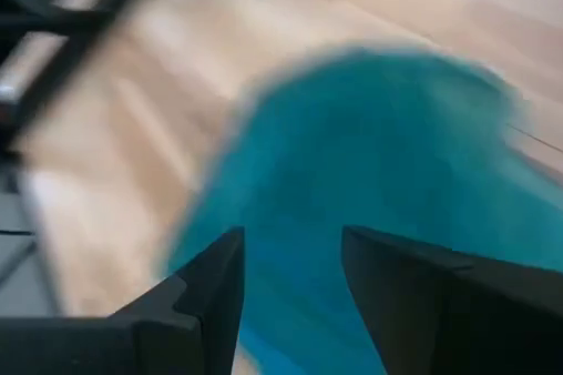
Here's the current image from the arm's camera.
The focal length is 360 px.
Prompt: Does aligning the hand with the teal-green plastic bag at 369,148 involve moving right?
Response: Yes.

Prompt: How far should I advance the hand so its fingertips are level with the teal-green plastic bag at 369,148? (in m)
Response: Counting only the direction the gripper points, the teal-green plastic bag at 369,148 is ahead of the jaw tips by 0.158 m.

